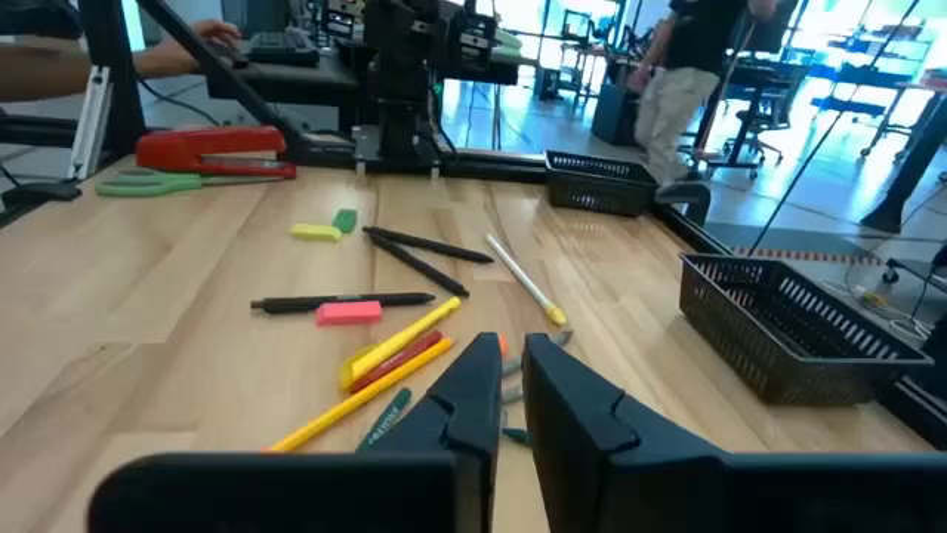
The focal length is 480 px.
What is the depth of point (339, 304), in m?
0.380
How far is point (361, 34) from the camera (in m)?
0.524
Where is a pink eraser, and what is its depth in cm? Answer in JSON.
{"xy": [357, 311], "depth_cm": 37.3}
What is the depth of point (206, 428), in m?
0.267
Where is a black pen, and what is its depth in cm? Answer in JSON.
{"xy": [277, 305], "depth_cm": 36.8}
